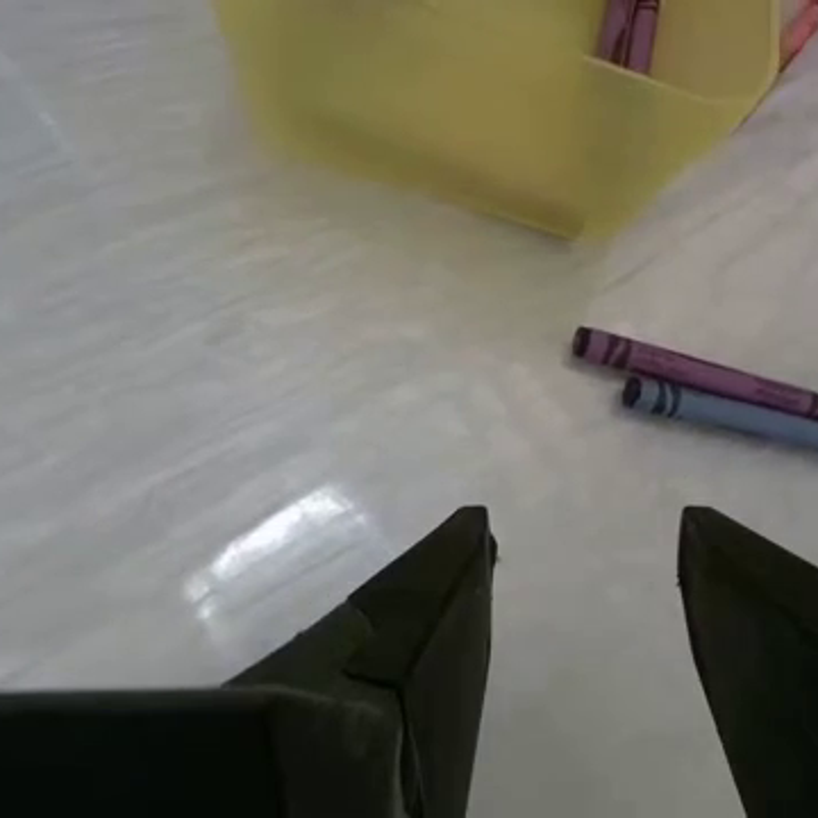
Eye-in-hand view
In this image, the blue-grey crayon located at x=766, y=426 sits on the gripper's right.
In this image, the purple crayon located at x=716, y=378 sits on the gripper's right.
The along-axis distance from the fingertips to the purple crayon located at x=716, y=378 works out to 95mm.
